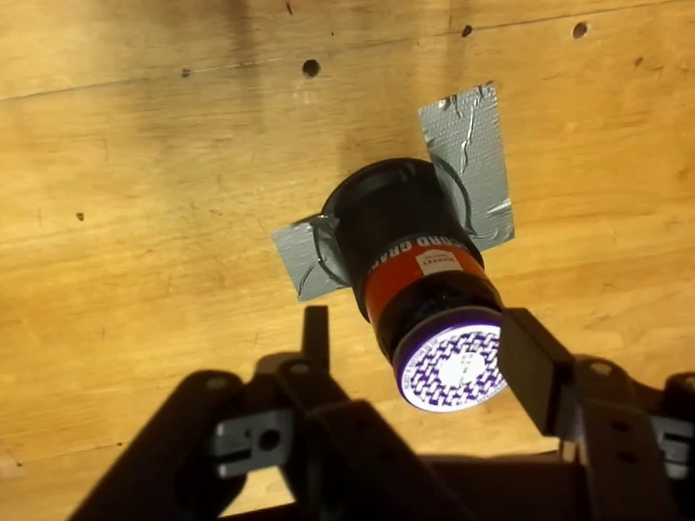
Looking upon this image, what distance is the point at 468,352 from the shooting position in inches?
10.42

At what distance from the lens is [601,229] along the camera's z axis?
1.381 feet

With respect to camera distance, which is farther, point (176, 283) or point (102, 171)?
point (176, 283)

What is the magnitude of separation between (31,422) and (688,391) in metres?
0.46

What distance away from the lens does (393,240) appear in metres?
0.31

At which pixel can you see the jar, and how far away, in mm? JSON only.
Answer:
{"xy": [426, 289], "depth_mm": 273}

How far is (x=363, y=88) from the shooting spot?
314mm

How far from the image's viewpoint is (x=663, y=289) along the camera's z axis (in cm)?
47.7

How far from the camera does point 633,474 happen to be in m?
0.09

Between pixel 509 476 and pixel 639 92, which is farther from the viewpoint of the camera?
pixel 639 92

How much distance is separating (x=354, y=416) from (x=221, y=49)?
24.5 centimetres

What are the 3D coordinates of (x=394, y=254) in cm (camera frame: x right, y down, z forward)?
(2.6, -0.3, 30.0)

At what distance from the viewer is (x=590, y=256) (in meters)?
0.43

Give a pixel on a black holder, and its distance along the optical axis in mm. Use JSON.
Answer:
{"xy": [400, 206], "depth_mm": 326}

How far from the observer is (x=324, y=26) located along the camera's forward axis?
0.29 metres

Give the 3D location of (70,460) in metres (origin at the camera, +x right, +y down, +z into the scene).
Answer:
(-0.245, 0.177, 0.457)

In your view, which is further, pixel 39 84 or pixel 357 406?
pixel 39 84

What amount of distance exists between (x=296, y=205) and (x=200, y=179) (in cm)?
6.5

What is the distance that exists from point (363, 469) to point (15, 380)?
1.325 feet
